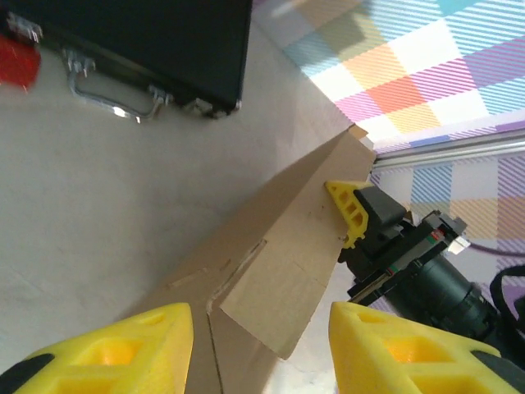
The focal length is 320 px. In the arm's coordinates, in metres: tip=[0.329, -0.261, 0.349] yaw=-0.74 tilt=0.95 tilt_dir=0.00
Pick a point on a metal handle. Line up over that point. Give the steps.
Metal handle: at (79, 65)
Spot straight below the gripper: (24, 263)
Gap right in the image ~ 0.026 m
Gap up in the image ~ 0.207 m
Image right, in the arm's axes = (cos(yaw), sin(yaw)) = (cos(-0.74), sin(-0.74)) = (0.738, -0.674)
Image up, in the arm's axes = (-sin(yaw), cos(yaw)) = (0.674, 0.738)
Move = gap right * image right + gap up * image up = 0.026 * (0.738, -0.674) + 0.207 * (0.674, 0.738) = (0.159, 0.135) m
Target = tip + move = (0.329, -0.261) + (0.159, 0.135) = (0.488, -0.126) m
Distance to move = sqrt(0.159**2 + 0.135**2) = 0.209 m
Lined up before moving (within 0.02 m)? 0.209 >= 0.02, so no
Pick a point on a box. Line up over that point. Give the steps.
Box: at (252, 283)
Spot straight below the gripper: (24, 263)
Gap right in the image ~ 0.066 m
Gap up in the image ~ -0.002 m
Image right, in the arm's axes = (cos(yaw), sin(yaw)) = (cos(-0.74), sin(-0.74)) = (0.738, -0.674)
Image up, in the arm's axes = (-sin(yaw), cos(yaw)) = (0.674, 0.738)
Move = gap right * image right + gap up * image up = 0.066 * (0.738, -0.674) + (-0.002) * (0.674, 0.738) = (0.047, -0.046) m
Target = tip + move = (0.329, -0.261) + (0.047, -0.046) = (0.376, -0.307) m
Distance to move = sqrt(0.047**2 + (-0.046)**2) = 0.066 m
Lined up before moving (within 0.02 m)? 0.066 >= 0.02, so no
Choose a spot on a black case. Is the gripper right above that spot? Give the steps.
Black case: at (181, 47)
Spot straight below the gripper: (24, 263)
Gap right in the image ~ 0.123 m
Gap up in the image ~ 0.251 m
Image right, in the arm's axes = (cos(yaw), sin(yaw)) = (cos(-0.74), sin(-0.74)) = (0.738, -0.674)
Image up, in the arm's axes = (-sin(yaw), cos(yaw)) = (0.674, 0.738)
Move = gap right * image right + gap up * image up = 0.123 * (0.738, -0.674) + 0.251 * (0.674, 0.738) = (0.260, 0.102) m
Target = tip + move = (0.329, -0.261) + (0.260, 0.102) = (0.589, -0.159) m
Distance to move = sqrt(0.260**2 + 0.102**2) = 0.279 m
Lined up (within 0.02 m)? 0.279 >= 0.02, so no
